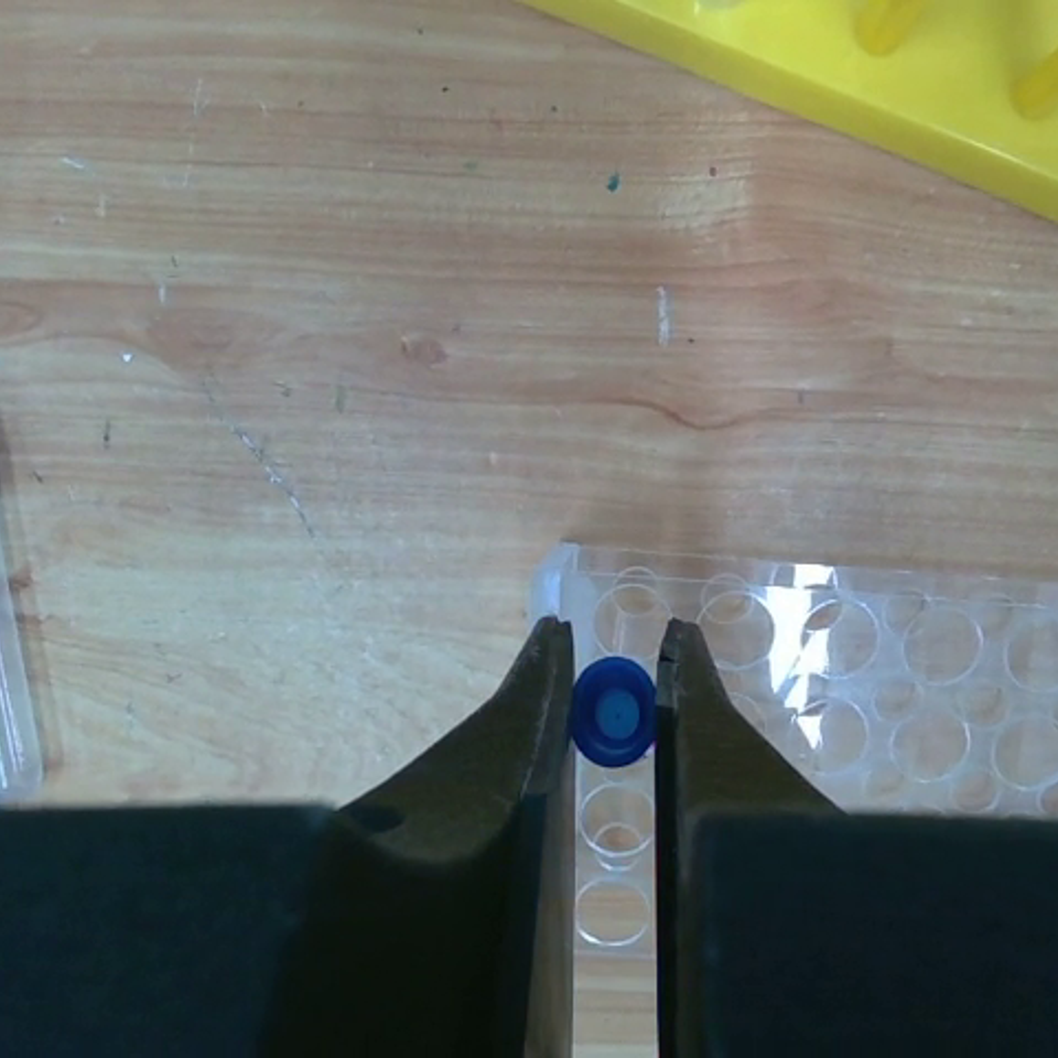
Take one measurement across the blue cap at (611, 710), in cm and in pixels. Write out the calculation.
Real span ≈ 1.4 cm
Opposite edges: (611, 657), (611, 765)
Span in the image = 765 - 657 = 108 px
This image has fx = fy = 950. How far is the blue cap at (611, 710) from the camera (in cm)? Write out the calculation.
Depth = focal length · real span / span in the image = 950 · 1.4 / 108 = 12.3 cm
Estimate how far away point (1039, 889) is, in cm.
3.2
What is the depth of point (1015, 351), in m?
0.197
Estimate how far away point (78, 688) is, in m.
0.210
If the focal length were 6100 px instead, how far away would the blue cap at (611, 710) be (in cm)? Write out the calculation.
Depth = focal length · real span / span in the image = 6100 · 1.4 / 108 = 79.1 cm
